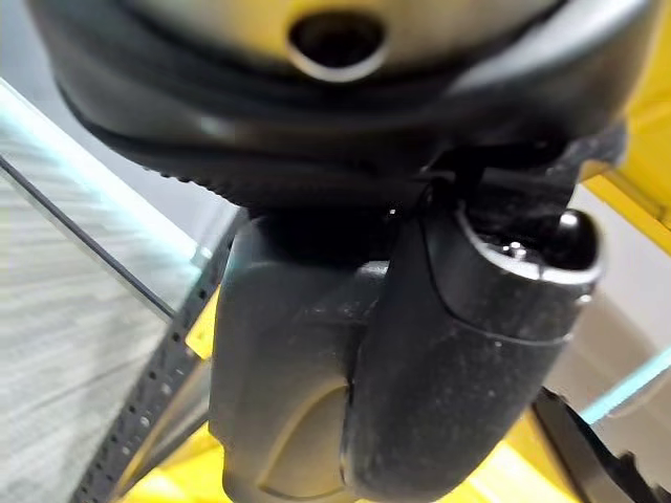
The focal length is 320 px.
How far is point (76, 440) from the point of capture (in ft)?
2.054

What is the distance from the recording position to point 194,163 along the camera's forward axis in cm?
6.1

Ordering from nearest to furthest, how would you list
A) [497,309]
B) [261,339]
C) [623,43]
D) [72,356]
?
[623,43] → [497,309] → [261,339] → [72,356]

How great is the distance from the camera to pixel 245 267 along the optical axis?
86 millimetres

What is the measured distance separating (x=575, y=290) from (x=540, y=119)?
0.108 ft

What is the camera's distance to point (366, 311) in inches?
3.39

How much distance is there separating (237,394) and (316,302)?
1.70 inches

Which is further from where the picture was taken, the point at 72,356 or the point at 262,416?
the point at 72,356

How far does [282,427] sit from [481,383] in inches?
2.63

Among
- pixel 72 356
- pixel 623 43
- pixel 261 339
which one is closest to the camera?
pixel 623 43

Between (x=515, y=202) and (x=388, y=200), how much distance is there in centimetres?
2.6

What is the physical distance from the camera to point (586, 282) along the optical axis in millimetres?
61

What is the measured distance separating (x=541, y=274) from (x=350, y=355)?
0.180 ft

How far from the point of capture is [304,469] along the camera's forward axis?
0.113 m

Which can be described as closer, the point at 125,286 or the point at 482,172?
the point at 482,172

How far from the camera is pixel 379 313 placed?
0.271 feet

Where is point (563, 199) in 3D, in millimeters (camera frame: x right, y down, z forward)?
(43, -14, 62)

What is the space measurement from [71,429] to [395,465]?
2.728 ft

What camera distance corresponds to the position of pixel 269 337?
0.090 meters

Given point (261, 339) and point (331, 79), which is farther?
point (261, 339)

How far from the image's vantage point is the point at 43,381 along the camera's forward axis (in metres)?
0.673

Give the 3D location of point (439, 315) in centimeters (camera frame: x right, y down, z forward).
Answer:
(2.1, 1.0, 7.0)

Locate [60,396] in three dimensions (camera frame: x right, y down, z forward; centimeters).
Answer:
(-60.5, 26.1, 67.0)
